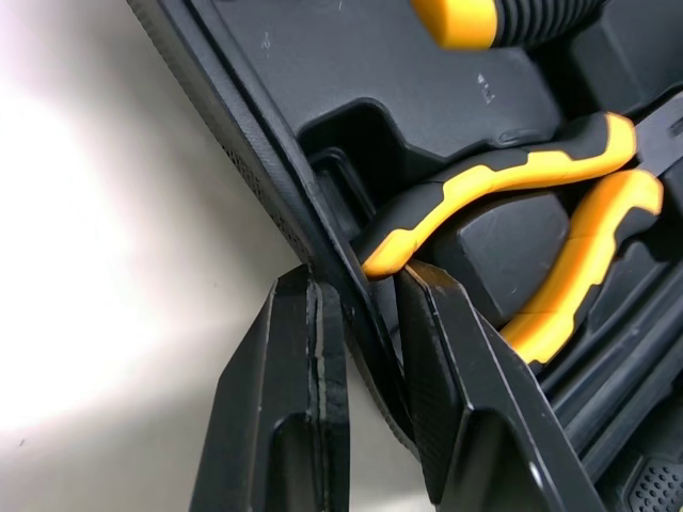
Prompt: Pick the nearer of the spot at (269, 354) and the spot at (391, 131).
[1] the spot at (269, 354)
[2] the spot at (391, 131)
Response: 1

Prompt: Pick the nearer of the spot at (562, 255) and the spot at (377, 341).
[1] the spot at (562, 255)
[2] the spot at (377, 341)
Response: 2

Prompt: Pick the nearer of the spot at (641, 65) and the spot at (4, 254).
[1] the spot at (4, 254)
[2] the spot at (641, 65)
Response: 1

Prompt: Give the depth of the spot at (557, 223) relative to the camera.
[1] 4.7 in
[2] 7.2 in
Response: 1

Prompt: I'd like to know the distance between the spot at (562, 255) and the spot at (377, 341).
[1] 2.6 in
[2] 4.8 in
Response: 1

